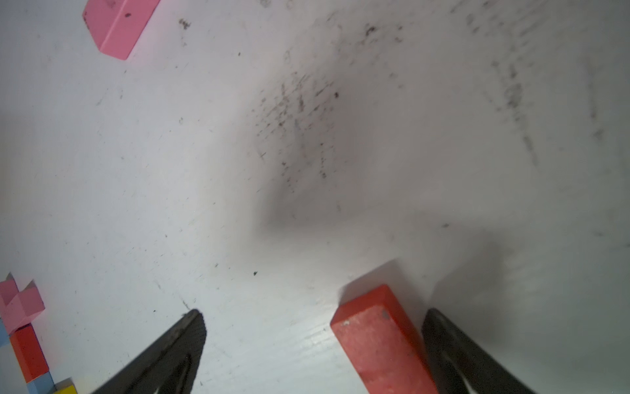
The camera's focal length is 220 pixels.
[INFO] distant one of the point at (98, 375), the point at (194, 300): The point at (98, 375)
